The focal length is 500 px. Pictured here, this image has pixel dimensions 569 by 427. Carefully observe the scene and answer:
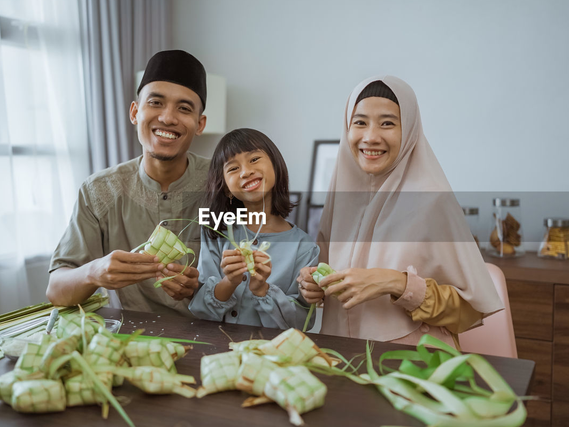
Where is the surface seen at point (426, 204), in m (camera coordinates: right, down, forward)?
(0.45, -0.03, 1.60)

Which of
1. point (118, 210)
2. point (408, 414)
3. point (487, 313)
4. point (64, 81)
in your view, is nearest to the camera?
point (408, 414)

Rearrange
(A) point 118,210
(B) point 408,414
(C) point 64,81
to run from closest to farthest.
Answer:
(B) point 408,414 < (A) point 118,210 < (C) point 64,81

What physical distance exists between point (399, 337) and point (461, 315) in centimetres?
19

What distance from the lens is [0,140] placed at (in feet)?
9.09

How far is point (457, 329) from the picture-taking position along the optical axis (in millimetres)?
1509

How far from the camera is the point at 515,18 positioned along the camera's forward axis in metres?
2.84

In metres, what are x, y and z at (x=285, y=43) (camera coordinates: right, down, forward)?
(0.01, -1.18, 3.51)

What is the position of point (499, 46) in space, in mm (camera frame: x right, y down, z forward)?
(1228, -956, 2889)

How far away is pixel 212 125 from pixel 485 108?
1713 millimetres

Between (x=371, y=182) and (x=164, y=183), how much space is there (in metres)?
0.87

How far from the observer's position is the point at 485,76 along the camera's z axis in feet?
9.61

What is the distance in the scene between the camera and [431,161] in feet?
5.57

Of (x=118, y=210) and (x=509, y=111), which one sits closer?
(x=118, y=210)

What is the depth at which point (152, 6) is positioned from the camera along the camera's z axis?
369 cm

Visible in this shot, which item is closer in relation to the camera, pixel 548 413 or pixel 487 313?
pixel 487 313

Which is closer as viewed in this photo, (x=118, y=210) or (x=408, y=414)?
(x=408, y=414)

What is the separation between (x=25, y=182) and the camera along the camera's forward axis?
9.61 feet

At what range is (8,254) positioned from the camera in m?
2.83

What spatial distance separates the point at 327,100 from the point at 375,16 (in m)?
0.60

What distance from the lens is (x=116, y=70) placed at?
134 inches

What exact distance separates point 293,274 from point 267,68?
224 cm

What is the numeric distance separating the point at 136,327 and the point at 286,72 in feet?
8.32
